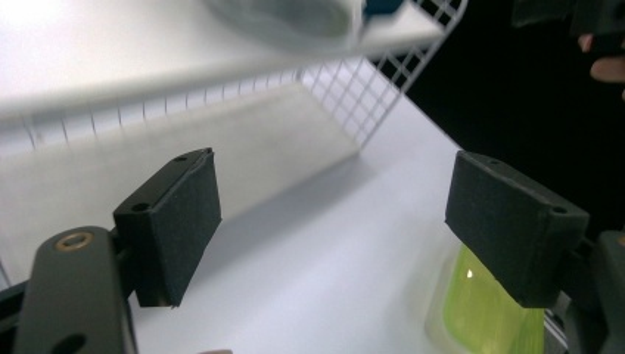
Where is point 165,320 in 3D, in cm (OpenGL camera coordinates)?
(-12.3, -12.0, -26.6)

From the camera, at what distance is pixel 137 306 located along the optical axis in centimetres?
26.4

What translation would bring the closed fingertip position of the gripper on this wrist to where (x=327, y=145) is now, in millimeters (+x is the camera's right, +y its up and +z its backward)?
(16, 39, -332)

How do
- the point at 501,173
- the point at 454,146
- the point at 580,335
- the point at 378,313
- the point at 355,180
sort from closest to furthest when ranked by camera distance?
the point at 580,335, the point at 501,173, the point at 378,313, the point at 355,180, the point at 454,146

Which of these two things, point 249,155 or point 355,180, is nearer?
point 249,155

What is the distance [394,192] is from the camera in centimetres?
45.3

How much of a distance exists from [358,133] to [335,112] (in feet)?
0.165

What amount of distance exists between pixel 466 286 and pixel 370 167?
0.648 ft

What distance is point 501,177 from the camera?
84 mm

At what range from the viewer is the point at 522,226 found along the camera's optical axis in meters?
0.077

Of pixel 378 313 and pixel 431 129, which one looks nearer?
pixel 378 313

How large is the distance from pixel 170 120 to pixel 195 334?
0.762ft

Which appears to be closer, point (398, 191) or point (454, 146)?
point (398, 191)

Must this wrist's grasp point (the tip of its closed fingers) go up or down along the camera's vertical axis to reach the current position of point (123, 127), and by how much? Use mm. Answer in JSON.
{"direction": "up", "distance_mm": 49}

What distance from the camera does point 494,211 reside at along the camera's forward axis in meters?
0.086

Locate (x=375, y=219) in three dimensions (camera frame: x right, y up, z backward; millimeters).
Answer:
(80, -54, -412)

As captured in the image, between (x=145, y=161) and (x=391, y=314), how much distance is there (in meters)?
0.305

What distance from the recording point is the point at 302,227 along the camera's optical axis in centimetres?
36.7

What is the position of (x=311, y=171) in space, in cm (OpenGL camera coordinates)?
(-0.1, 0.7, -40.1)

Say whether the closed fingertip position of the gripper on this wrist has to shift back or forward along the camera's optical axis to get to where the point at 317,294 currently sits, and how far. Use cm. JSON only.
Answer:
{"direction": "forward", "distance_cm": 21.9}

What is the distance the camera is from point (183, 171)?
8.6 cm

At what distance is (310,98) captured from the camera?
489mm

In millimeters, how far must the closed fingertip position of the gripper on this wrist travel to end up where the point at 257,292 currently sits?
237

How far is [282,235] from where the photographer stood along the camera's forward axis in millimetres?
352

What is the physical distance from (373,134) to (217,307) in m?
0.344

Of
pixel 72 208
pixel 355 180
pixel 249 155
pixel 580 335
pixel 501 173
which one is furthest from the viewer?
pixel 355 180

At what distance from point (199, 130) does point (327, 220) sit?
7.30 inches
